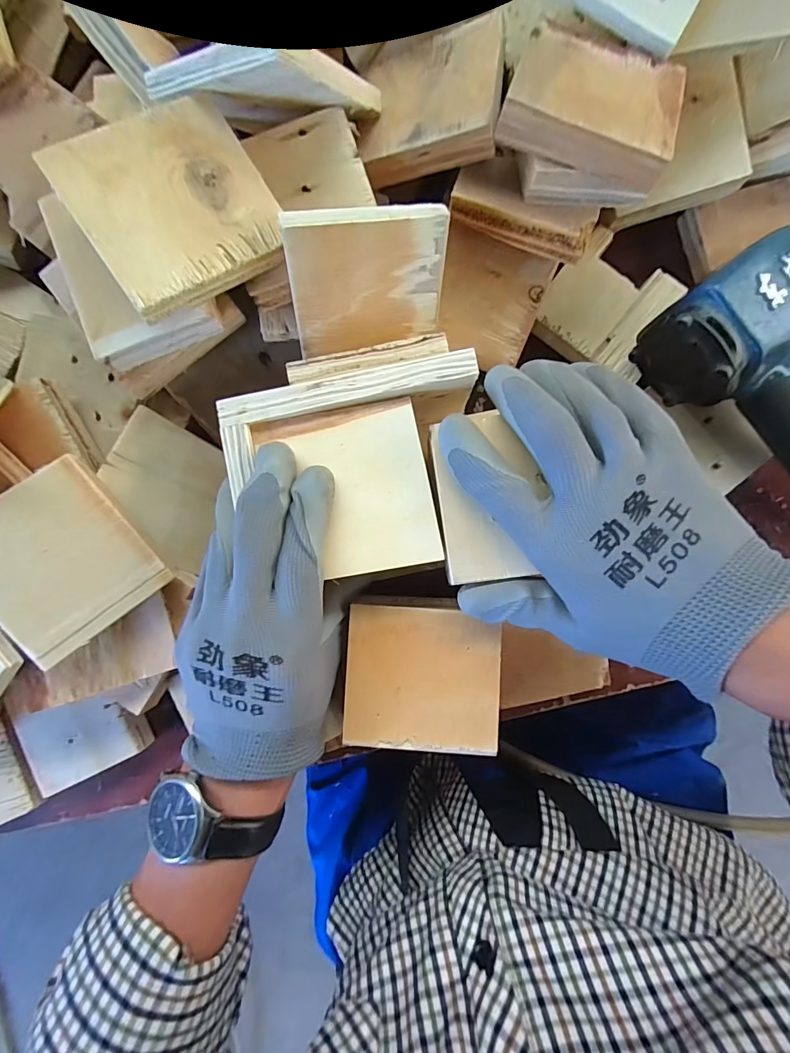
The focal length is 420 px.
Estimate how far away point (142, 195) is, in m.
0.207
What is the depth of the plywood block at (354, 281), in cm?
23.4
